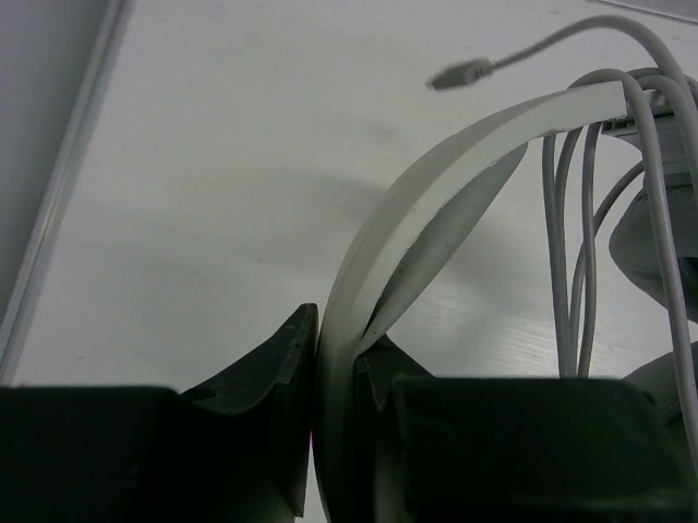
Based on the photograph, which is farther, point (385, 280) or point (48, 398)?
point (385, 280)

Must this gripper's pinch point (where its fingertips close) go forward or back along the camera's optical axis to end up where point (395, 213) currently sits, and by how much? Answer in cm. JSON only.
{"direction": "back", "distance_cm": 5.5}

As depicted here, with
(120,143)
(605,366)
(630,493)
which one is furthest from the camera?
(120,143)

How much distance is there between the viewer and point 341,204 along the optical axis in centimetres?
37.2

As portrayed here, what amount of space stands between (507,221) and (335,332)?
0.308 metres

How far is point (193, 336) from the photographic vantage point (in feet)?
1.187

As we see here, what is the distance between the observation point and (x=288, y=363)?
93 mm

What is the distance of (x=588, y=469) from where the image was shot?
30 mm

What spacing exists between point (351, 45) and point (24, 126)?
0.319 m

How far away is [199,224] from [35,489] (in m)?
0.364

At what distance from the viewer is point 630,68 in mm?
383

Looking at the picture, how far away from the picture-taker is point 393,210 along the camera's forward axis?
96 mm

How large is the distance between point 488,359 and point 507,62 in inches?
10.43

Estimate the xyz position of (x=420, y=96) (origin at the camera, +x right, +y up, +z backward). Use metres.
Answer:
(0.061, 0.154, -0.381)

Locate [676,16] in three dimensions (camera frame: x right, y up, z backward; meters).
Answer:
(0.300, 0.232, -0.391)

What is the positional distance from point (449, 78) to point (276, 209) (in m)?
0.196

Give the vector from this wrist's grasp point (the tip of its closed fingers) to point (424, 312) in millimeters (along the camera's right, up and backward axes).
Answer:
(67, -22, -212)

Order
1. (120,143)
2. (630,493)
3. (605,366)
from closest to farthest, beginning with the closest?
1. (630,493)
2. (605,366)
3. (120,143)

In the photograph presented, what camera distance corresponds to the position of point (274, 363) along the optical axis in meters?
0.093

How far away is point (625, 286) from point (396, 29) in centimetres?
30.5

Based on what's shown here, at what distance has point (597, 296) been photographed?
36.1 centimetres

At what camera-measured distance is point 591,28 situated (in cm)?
38.7

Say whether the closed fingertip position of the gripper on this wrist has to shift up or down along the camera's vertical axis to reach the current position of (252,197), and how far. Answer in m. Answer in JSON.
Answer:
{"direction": "up", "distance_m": 0.077}

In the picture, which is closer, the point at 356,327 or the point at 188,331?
the point at 356,327

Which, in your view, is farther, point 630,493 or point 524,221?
point 524,221

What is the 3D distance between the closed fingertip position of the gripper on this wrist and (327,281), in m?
0.216

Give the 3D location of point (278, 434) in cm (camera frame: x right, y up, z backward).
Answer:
(-1.2, -2.8, -7.1)
